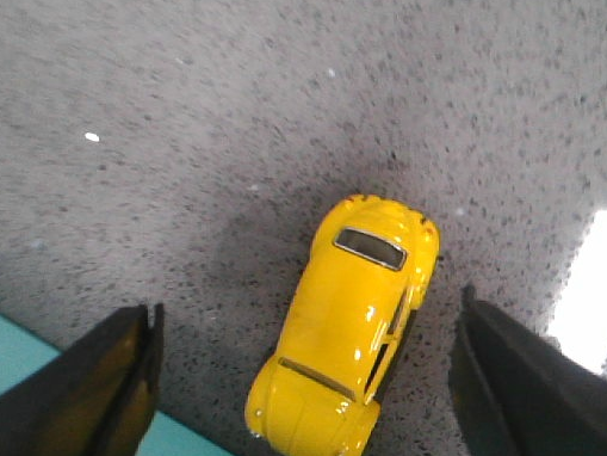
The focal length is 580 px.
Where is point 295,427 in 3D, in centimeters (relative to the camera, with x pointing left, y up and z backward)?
(0.3, -6.7, -20.0)

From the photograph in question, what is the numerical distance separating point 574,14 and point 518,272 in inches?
4.07

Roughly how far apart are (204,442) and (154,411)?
14.7cm

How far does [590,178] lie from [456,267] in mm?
60

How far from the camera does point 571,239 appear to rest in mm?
223

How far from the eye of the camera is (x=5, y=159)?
29.4 cm

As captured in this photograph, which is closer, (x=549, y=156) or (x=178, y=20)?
(x=549, y=156)

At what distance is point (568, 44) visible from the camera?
0.751 feet

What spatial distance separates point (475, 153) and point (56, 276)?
199 millimetres

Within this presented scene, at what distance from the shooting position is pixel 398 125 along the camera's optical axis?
0.800ft

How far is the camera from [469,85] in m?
0.24

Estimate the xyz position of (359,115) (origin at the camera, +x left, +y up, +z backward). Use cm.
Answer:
(-2.4, 4.8, -24.9)

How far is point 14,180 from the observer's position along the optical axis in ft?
0.95

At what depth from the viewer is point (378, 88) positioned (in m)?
0.25

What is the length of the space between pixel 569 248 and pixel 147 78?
0.20 meters

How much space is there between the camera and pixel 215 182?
263 millimetres

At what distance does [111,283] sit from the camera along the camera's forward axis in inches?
10.71

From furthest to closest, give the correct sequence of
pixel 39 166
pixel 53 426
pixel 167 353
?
1. pixel 39 166
2. pixel 167 353
3. pixel 53 426

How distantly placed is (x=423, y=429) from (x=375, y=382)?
0.126 feet

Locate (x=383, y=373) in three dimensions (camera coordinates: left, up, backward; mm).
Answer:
(-29, -52, -212)

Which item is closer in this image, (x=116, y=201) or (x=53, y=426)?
(x=53, y=426)

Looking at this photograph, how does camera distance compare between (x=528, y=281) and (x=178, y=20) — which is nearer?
(x=528, y=281)

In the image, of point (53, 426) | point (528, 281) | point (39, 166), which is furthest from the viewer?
point (39, 166)
